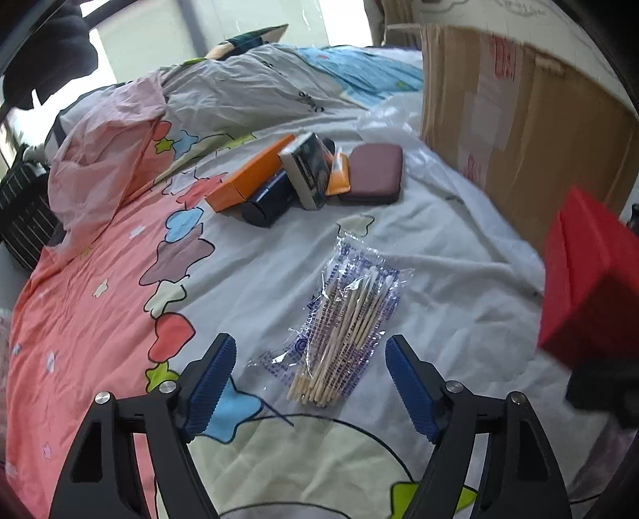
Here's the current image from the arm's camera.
Point to a dark blue case, then give the depth in inches.
Answer: x=267, y=199, 8.3 in
For the small upright printed box and pixel x=491, y=304, whose distance to the camera is larger?
Answer: the small upright printed box
How far does the camera sit from pixel x=156, y=323?
Answer: 7.2 in
